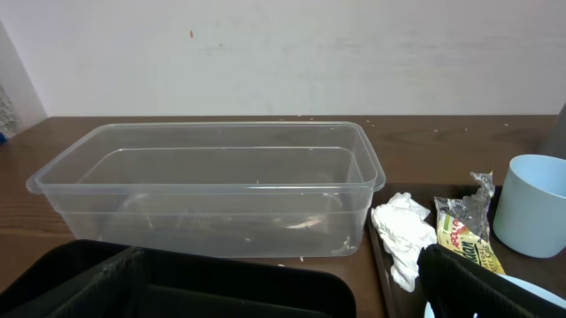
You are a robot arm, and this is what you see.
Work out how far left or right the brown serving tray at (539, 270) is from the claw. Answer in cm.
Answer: 24.6 centimetres right
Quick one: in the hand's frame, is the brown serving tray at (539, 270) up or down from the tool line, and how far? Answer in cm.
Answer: 14.5 centimetres down
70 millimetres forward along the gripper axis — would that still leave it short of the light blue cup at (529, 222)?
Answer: yes
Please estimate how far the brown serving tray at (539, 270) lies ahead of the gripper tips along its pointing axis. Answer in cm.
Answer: 12.9 centimetres
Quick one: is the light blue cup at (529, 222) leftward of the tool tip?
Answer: no
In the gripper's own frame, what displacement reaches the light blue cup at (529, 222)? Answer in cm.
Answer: 22.9 centimetres right, then 9.8 centimetres down, then 14.3 centimetres forward
